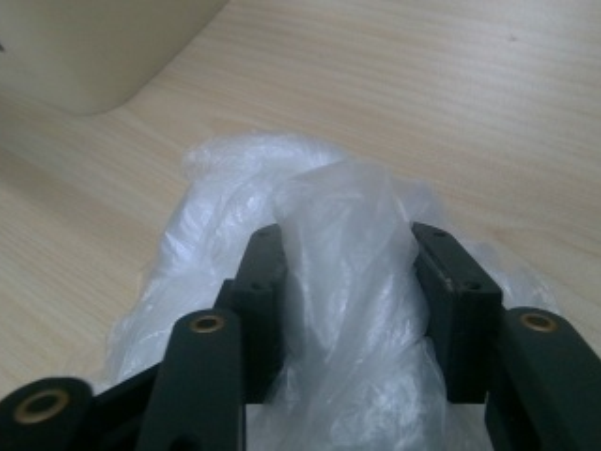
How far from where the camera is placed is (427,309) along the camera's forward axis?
0.08m

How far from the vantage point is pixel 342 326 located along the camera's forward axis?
81 mm

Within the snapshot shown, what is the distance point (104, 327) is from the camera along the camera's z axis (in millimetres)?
164

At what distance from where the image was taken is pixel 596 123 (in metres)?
0.18

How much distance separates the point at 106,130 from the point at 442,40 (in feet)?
0.62

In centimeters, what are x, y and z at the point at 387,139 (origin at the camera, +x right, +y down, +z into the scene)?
(4.1, -4.0, 19.1)

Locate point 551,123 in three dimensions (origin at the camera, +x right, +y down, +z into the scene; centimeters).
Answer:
(11.5, -4.7, 18.3)

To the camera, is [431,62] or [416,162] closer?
[416,162]

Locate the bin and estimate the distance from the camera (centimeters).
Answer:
(81,47), 19.8 centimeters

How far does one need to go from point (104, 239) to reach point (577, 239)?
198 millimetres

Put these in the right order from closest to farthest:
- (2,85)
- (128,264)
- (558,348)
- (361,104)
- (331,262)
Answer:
1. (558,348)
2. (331,262)
3. (128,264)
4. (361,104)
5. (2,85)

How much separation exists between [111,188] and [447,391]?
0.588ft

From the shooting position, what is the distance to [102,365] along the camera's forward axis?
0.15 metres

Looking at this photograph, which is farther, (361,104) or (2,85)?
(2,85)

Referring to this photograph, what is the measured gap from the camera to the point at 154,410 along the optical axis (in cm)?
5.0

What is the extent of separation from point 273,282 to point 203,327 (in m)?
0.01

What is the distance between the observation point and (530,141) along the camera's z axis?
179 mm

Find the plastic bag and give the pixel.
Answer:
(231, 188)

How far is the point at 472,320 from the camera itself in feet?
0.23
